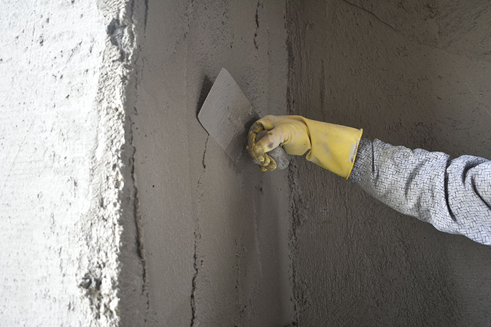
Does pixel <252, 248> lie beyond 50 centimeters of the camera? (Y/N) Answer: Y
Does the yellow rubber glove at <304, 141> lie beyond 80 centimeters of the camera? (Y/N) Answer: Y
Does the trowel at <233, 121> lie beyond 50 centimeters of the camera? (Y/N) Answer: Y
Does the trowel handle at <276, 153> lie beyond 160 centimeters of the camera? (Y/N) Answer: N
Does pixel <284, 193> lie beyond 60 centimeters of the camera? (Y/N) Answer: Y
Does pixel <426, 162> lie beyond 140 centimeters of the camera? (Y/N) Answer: N
